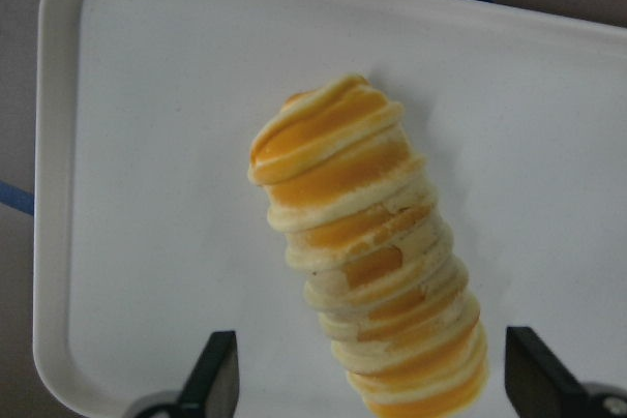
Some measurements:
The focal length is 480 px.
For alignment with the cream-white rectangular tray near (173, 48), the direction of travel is left.
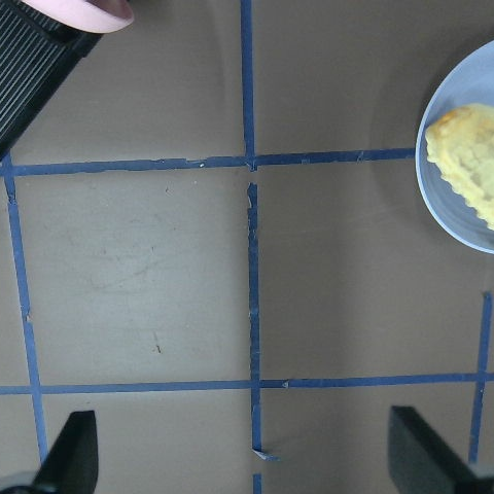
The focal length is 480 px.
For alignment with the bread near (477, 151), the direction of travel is right.
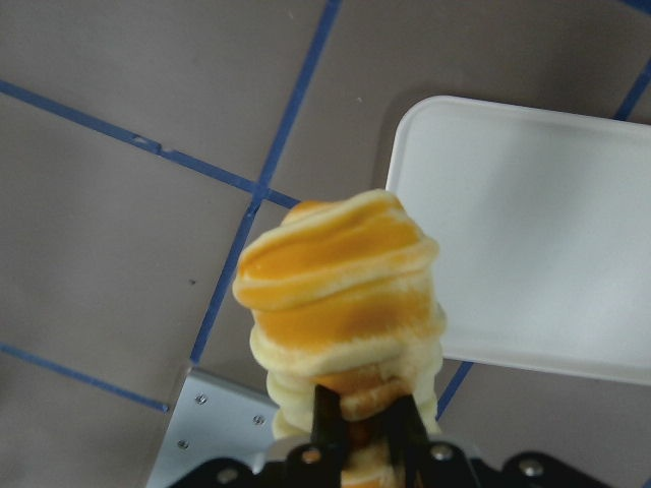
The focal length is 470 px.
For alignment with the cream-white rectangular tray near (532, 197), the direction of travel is right.
